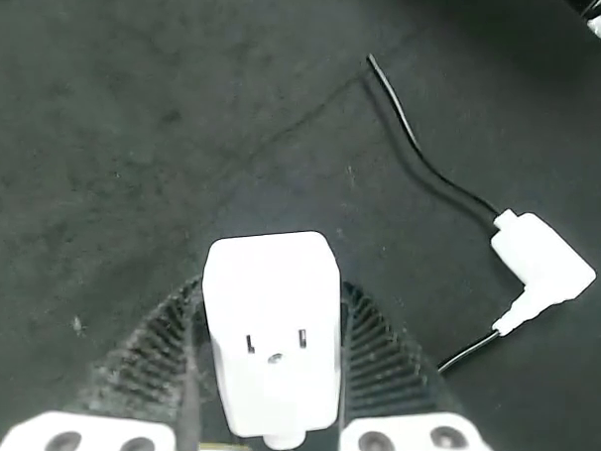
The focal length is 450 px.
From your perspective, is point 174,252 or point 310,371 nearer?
point 310,371

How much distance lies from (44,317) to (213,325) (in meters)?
0.187

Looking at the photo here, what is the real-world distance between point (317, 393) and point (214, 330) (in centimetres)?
3.5

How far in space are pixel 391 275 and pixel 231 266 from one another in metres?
0.173

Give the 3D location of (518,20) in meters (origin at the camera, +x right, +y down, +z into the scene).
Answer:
(0.154, -0.145, 0.322)

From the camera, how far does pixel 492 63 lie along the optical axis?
0.312 meters

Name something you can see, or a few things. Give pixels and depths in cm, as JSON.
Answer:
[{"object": "plug", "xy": [542, 271], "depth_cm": 25.9}, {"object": "outlet socket", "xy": [268, 332], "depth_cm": 11.1}]

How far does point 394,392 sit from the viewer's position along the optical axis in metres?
0.089

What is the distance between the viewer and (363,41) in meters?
0.307

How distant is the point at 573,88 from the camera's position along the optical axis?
0.313 meters

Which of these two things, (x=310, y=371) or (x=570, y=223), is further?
(x=570, y=223)

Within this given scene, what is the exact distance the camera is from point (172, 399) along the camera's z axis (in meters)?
0.084

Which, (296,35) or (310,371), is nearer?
(310,371)

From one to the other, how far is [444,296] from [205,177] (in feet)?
0.527

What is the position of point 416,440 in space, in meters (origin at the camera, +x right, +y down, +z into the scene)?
(0.019, 0.036, 0.076)

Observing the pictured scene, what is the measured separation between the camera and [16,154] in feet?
0.882

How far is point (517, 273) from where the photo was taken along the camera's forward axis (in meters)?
0.272

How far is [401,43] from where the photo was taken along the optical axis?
0.309m
